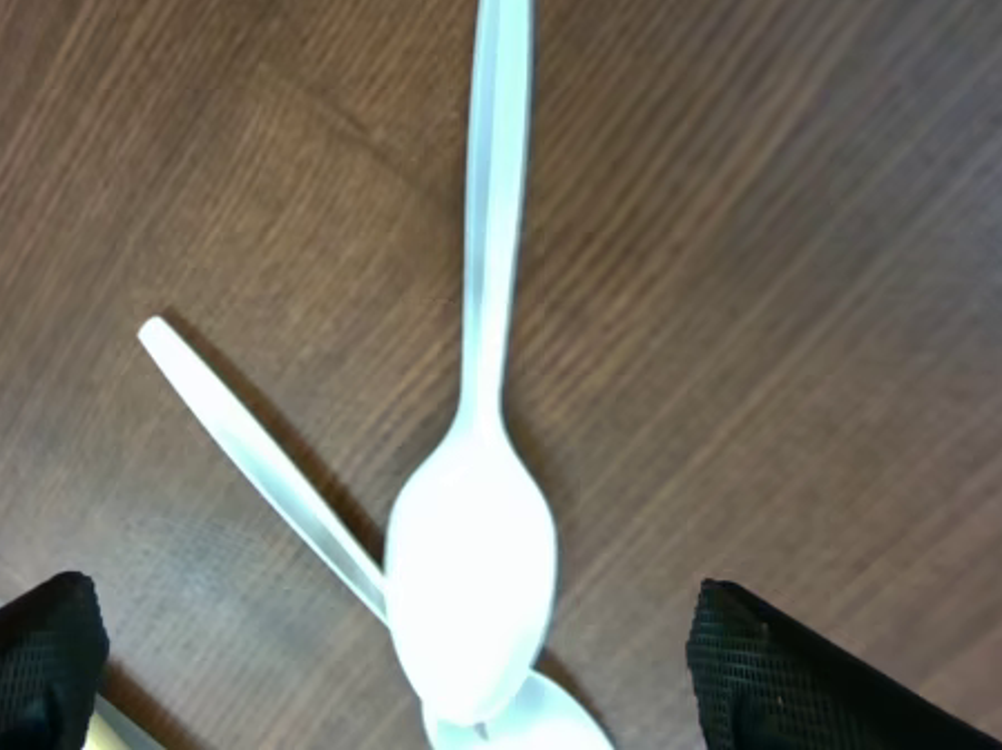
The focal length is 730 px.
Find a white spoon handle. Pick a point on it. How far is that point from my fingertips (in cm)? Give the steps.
Where the fingertips would meet: at (393, 612), depth ≈ 9.5 cm
White spoon handle: at (498, 135), depth ≈ 15.4 cm
Ahead = object depth − fingertip depth = 15.4 − 9.5 = 5.9 cm
Right of the fingertips ≈ 2.2 cm
Down from the fingertips ≈ -8.0 cm
Distance = √(ahead² + right² + down²) = √(5.9² + 2.2² + (-8.0)²) = 10.2 cm
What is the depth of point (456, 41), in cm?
15.3
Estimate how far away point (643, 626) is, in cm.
16.3
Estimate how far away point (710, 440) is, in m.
0.154
